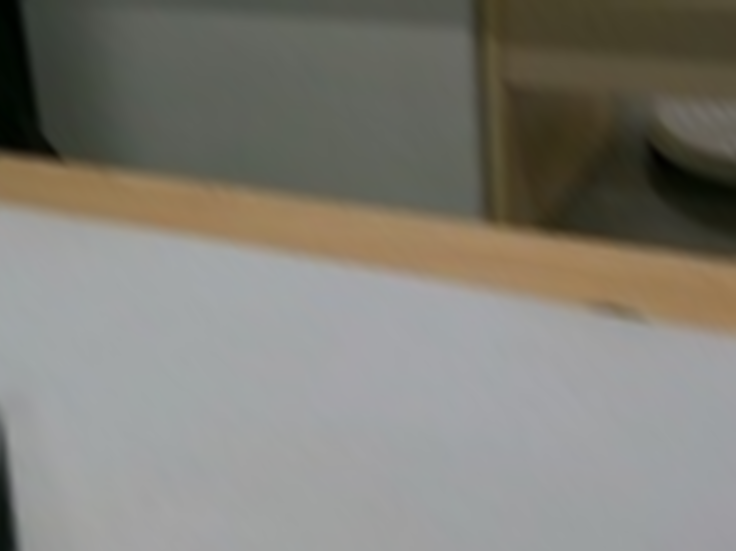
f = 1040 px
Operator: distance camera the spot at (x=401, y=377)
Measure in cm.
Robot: 40.8 centimetres
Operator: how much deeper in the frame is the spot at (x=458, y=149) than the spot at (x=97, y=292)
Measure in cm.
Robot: 112.9 centimetres
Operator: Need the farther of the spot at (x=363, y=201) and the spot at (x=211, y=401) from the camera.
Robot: the spot at (x=363, y=201)
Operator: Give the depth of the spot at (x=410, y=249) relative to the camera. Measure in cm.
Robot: 54.1 centimetres
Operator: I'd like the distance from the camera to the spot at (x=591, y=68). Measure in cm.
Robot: 149.8 centimetres
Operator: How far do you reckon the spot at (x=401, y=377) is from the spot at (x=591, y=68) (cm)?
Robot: 118.1 centimetres
